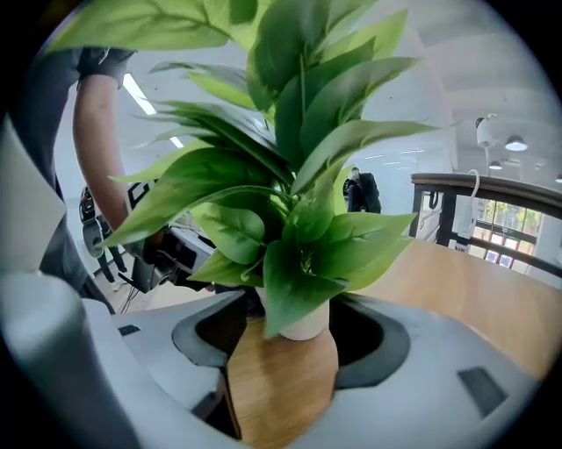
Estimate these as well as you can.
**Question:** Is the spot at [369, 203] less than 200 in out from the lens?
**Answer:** yes

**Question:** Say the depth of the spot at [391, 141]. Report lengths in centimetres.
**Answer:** 346.5 cm

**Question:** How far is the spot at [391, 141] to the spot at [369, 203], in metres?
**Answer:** 4.109 m

